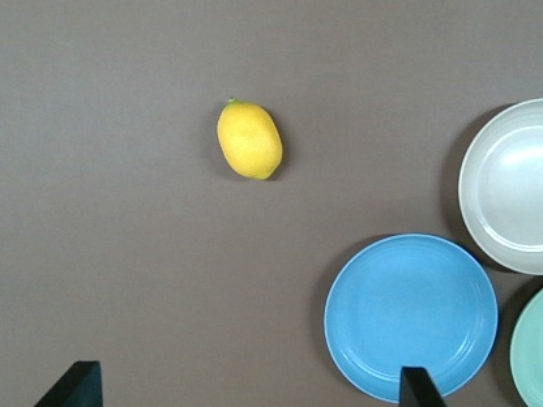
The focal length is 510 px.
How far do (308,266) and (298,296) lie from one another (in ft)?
0.124

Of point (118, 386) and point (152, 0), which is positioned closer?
point (152, 0)

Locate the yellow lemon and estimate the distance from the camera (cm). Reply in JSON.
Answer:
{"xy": [251, 140], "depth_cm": 51.8}

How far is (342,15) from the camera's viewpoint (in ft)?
1.855

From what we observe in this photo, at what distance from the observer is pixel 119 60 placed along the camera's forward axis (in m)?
0.573

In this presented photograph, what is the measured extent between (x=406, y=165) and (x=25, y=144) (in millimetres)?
438

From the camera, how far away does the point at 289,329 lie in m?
0.598

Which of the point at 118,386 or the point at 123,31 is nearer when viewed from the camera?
the point at 123,31

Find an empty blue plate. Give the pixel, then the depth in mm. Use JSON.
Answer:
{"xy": [410, 317], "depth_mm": 587}

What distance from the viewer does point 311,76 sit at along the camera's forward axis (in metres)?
0.572

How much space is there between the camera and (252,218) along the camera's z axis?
0.587m

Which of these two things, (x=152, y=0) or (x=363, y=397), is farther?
(x=363, y=397)

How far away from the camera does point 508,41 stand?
0.565 m

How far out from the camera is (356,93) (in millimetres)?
573

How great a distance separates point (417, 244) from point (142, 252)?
31.6cm

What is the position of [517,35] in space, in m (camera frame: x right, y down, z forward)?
(0.280, -0.191, 0.565)

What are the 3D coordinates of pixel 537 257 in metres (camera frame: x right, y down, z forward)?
(0.304, 0.062, 0.569)

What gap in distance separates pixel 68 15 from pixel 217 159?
9.15 inches

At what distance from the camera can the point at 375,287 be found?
58.5 cm
